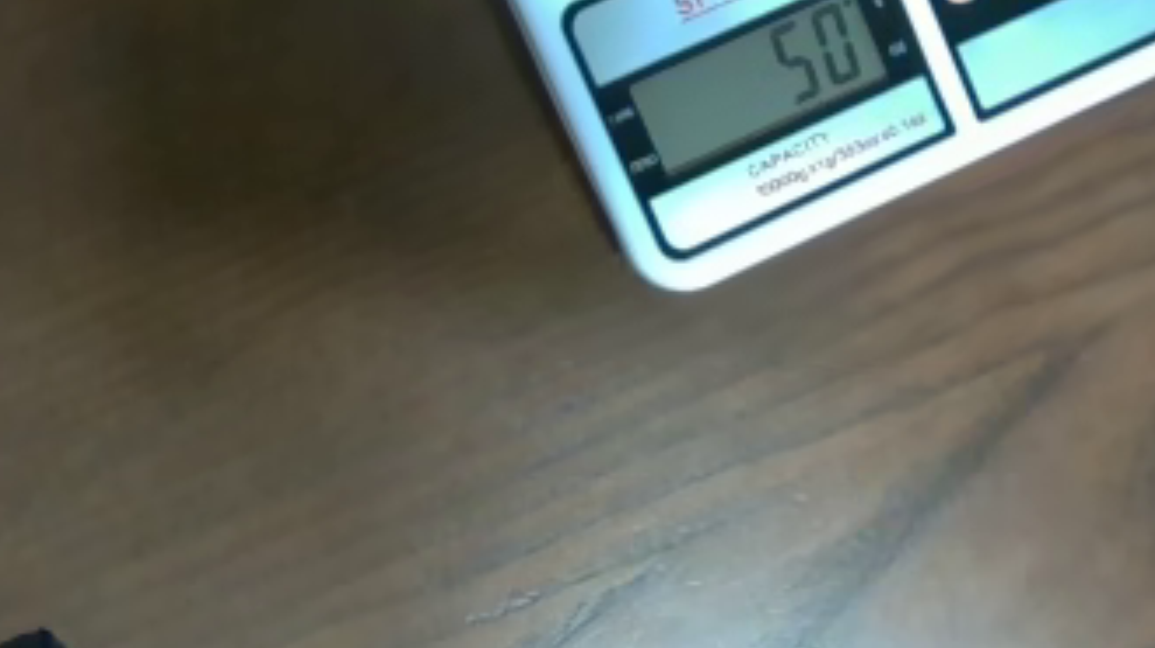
Q1. Can the hand, opened 4.3cm, get around the display at pixel column 792, row 68?
A1. Yes

Q2. Could you tell me how long the display at pixel column 792, row 68 is in the real world?
A2. Approximately 5.0cm

